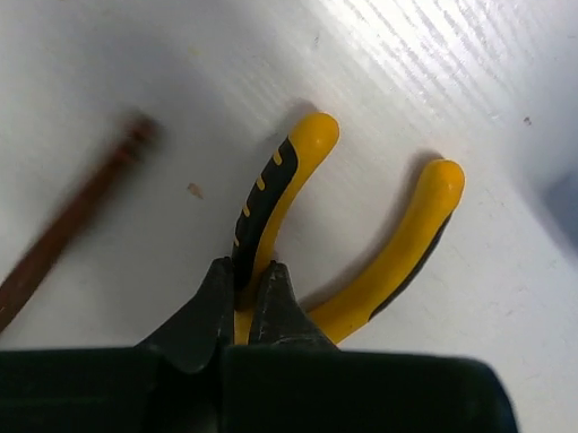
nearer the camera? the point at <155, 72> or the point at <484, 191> The point at <155, 72>
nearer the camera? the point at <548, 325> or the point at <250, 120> The point at <250, 120>
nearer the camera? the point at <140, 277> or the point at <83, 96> The point at <83, 96>
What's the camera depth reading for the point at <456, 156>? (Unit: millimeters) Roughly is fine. 138 millimetres
